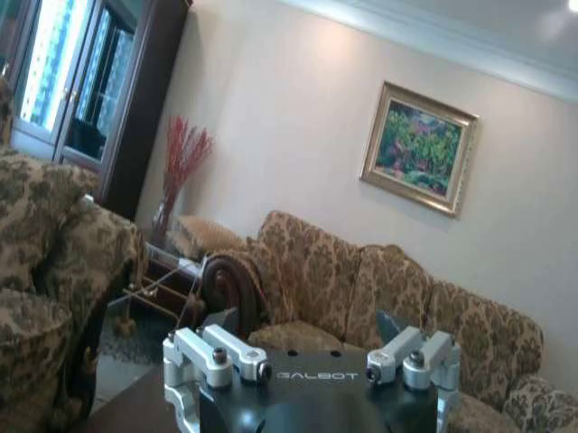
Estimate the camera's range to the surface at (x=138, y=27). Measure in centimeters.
Approximately 227.2 cm
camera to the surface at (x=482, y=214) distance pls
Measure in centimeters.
Approximately 240.4 cm
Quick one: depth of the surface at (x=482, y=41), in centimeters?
Approximately 244.8 cm
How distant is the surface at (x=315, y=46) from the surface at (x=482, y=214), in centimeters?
Approximately 177.2 cm
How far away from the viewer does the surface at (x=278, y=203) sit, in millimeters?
Approximately 2536 mm
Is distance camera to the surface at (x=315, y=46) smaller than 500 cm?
Yes
